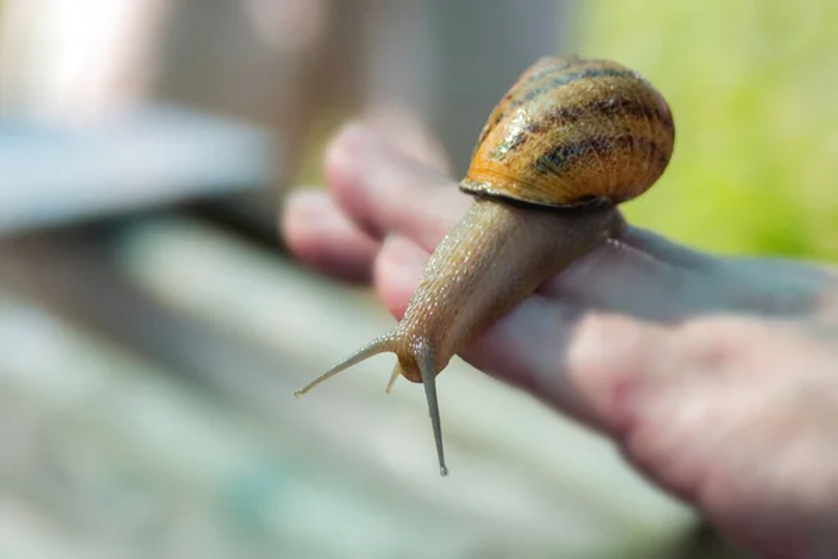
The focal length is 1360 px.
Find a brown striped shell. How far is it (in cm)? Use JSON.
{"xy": [574, 136], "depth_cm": 20.4}
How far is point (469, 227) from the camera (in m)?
0.209
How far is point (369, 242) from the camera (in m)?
0.246
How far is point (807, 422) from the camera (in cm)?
18.9
